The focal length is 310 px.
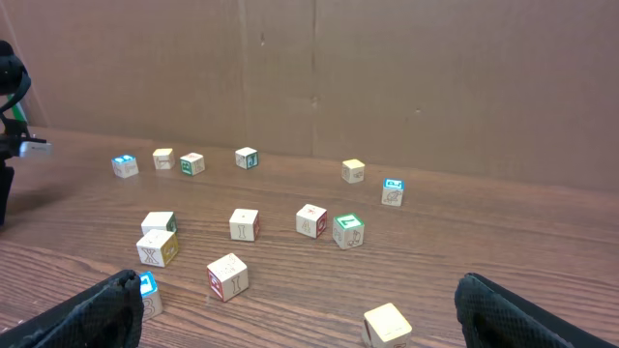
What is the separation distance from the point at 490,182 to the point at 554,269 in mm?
221

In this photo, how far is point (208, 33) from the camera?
602 mm

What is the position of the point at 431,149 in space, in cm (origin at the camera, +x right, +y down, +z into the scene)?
(23.1, -4.3, 57.8)

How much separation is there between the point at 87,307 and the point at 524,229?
0.50 m

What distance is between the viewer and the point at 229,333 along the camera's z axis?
28.3 cm

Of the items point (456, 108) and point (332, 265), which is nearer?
point (332, 265)

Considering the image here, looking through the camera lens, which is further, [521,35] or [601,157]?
[601,157]

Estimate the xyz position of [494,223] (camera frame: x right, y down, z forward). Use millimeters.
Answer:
(264, 72, 438)

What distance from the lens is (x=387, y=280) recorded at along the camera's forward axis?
1.120ft

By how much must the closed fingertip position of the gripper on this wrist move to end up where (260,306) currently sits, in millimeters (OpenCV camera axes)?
(-45, 98, 215)

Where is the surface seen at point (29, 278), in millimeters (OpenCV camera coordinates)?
(-304, 117, 341)

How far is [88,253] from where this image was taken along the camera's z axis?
0.38 meters

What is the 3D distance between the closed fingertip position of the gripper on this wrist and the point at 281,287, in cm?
25.5

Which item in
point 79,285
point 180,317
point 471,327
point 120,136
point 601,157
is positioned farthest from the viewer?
point 120,136

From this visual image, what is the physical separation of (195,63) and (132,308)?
0.63 m

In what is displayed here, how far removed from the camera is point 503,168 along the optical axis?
0.56 metres

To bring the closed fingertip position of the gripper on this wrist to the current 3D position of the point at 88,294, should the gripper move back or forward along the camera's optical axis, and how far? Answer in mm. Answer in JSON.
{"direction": "back", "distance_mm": 20}

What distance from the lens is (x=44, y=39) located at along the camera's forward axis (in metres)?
0.73

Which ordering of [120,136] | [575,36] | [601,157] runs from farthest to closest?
[120,136], [601,157], [575,36]

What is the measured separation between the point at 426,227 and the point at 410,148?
203mm

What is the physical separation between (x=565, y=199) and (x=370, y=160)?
319 millimetres

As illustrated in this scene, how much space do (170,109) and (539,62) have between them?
27.62 inches

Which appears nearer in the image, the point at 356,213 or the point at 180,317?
the point at 180,317

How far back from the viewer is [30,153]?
426 mm

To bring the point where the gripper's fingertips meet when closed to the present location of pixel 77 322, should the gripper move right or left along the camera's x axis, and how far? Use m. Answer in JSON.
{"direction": "left", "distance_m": 0.050}

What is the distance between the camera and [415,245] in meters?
0.40

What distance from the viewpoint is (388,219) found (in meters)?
0.45
